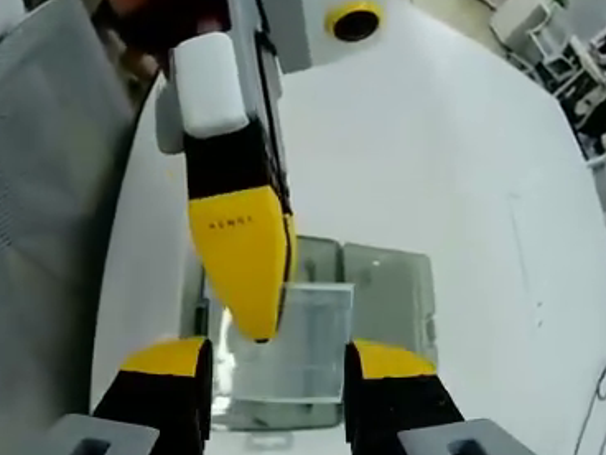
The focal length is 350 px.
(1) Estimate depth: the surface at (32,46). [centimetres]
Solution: 16.0 cm.
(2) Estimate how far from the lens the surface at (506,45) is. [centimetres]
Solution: 294.5 cm.
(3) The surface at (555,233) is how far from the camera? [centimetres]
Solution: 58.1 cm.
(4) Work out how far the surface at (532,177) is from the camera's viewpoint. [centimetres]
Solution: 61.2 cm.
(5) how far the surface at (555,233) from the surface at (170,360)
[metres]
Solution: 0.744 m.
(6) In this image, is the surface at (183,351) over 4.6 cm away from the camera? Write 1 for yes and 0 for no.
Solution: 1
